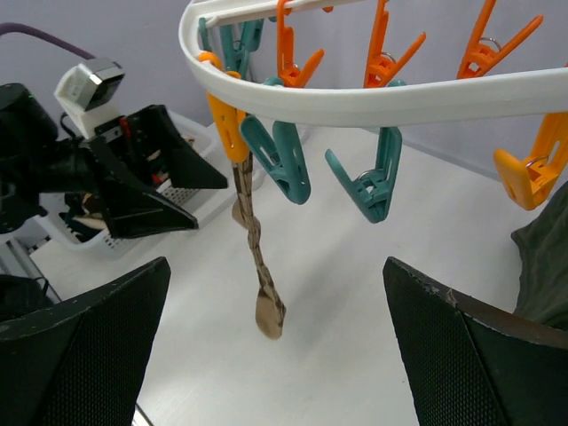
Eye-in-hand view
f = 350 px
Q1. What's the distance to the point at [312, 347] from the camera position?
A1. 0.520 m.

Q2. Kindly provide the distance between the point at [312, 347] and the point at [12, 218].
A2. 0.415 m.

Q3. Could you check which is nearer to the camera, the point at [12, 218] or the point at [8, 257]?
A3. The point at [12, 218].

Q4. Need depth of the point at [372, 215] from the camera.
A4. 0.185 m.

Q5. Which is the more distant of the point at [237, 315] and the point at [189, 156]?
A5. The point at [237, 315].

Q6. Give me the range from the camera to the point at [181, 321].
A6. 0.574 m.

